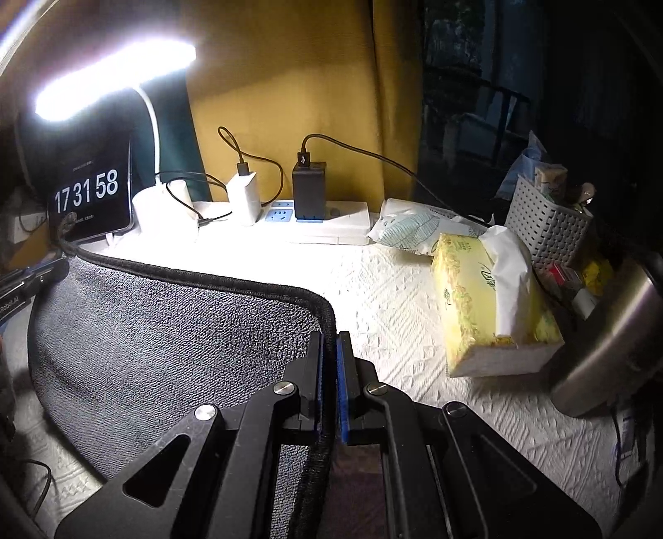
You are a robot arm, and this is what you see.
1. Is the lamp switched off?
No, the lamp is lit.
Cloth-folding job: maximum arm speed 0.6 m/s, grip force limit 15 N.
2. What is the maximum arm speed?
The maximum arm speed is 0.6 m/s.
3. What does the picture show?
A black gripper holds a grey cloth with black edging over a white-covered table with a lit lamp, a digital clock display, chargers, tissues and a basket.
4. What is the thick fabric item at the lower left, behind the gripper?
A grey cloth with black edging.
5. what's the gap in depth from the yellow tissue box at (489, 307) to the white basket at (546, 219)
6.2 cm
